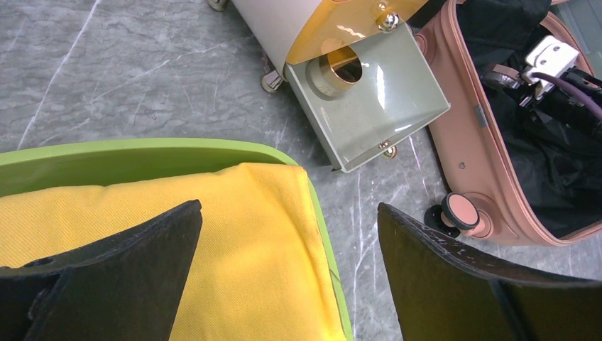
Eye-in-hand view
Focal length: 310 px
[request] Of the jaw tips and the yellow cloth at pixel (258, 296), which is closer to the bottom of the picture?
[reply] the yellow cloth at pixel (258, 296)
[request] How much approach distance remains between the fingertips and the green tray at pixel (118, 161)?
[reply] 6.9 centimetres
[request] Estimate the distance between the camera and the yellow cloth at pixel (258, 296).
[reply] 23.5 centimetres
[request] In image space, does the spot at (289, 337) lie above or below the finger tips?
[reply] below
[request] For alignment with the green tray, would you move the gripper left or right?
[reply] left
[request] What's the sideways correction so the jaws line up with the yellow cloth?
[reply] 2.6 centimetres left
